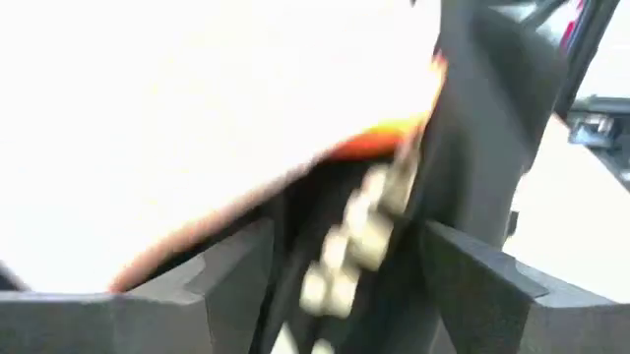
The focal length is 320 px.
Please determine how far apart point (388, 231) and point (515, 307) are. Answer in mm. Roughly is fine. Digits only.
46

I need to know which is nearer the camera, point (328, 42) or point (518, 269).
point (518, 269)

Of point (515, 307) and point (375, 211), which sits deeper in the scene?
point (375, 211)

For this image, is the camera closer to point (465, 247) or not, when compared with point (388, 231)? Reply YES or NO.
YES

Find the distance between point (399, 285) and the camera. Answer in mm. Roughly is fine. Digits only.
106

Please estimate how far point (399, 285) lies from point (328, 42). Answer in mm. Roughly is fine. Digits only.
82

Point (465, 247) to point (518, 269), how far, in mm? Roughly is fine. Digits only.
14

